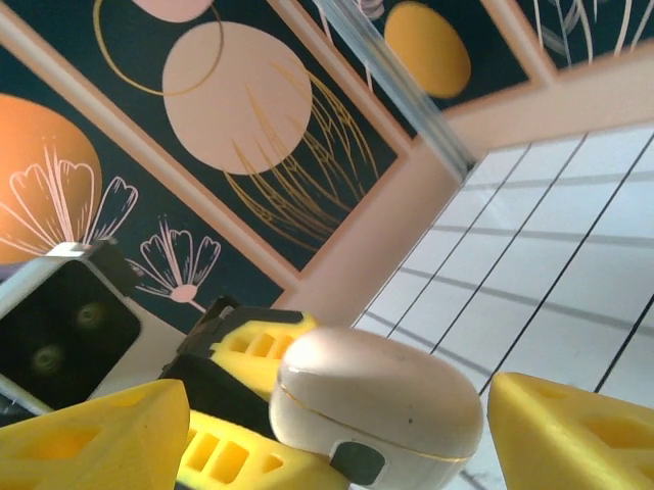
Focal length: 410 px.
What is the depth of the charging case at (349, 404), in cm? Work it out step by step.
True size ≈ 4.8 cm
Opposite edges: (277, 380), (476, 446)
Apparent size = √((476 - 277)² + (446 - 380)²) = 210 px
Distance from the camera = focal length × true size / apparent size = 410 × 4.8 / 210 = 9.4 cm
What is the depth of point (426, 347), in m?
0.543
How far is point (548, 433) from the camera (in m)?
0.068
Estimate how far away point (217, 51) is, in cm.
66.6
